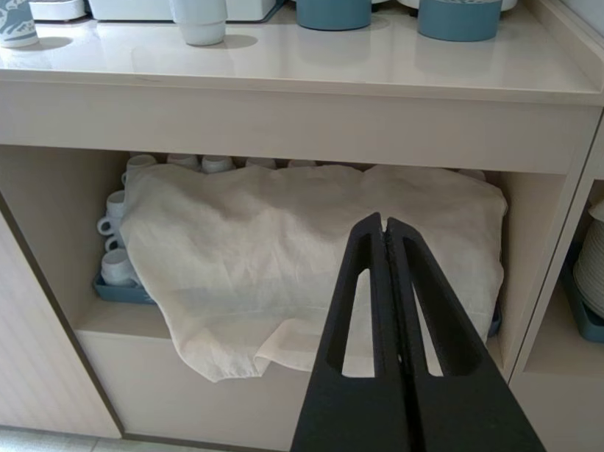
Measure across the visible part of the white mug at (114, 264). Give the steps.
True size ~ 7.7 cm
Edge pixels: (109, 251), (124, 286)
Size in pixels = sqrt((124 - 109)**2 + (286 - 251)**2) = 38 px
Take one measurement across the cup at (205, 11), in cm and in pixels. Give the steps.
True size ~ 7.3 cm
Edge pixels: (172, 15), (225, 10)
Size in pixels = sqrt((225 - 172)**2 + (15 - 10)**2) = 53 px
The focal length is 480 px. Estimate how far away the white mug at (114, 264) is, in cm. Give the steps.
Distance = focal length * true size / size in pixels = 480 * 7.7 / 38 = 97.3 cm
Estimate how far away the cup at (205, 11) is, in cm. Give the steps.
Distance = focal length * true size / size in pixels = 480 * 7.3 / 53 = 66.1 cm
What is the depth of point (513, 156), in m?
0.60
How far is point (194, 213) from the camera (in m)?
0.92
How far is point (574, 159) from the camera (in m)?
0.60
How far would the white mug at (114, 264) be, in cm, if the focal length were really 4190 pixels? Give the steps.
Distance = focal length * true size / size in pixels = 4190 * 7.7 / 38 = 849.0 cm
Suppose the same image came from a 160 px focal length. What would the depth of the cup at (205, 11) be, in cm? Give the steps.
Distance = focal length * true size / size in pixels = 160 * 7.3 / 53 = 22.0 cm
